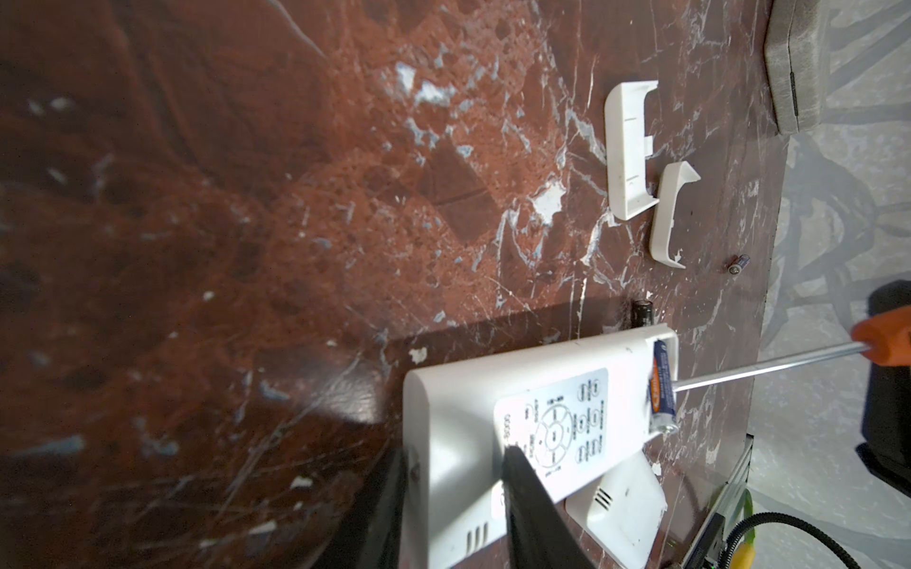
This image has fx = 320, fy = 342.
Ranking the objects by how close they appear to the image's bottom edge, closest first, does the white remote control located at x=517, y=409 rank above the dark battery located at x=642, y=313? yes
If you spun the picture half a turn, which of the dark battery located at x=642, y=313 or the white remote control located at x=517, y=409 would sit lower in the frame? the dark battery
In the OpenGL convention, where the camera looks down the negative z axis, which object has the more negative z value, the dark battery located at x=642, y=313 or the white remote control located at x=517, y=409? the dark battery
